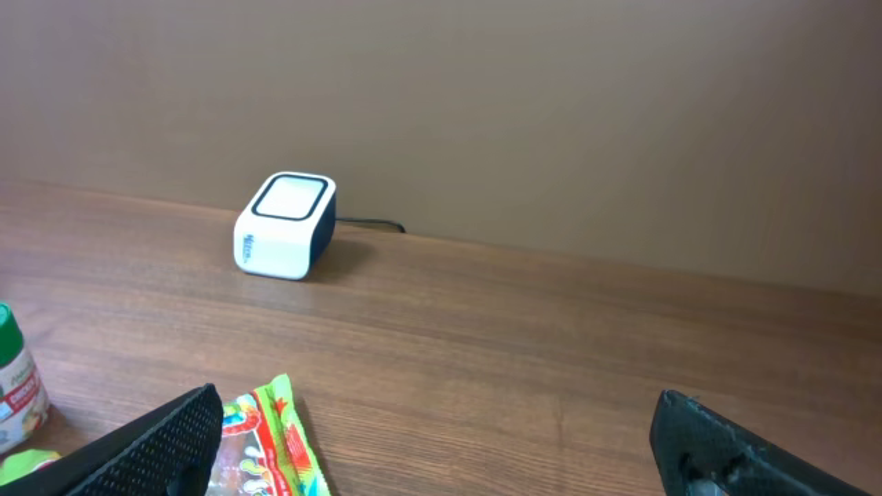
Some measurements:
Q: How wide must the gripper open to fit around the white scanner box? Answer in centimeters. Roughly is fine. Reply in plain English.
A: Approximately 11 centimetres.
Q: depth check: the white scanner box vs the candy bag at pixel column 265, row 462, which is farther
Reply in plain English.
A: The white scanner box sits farther back.
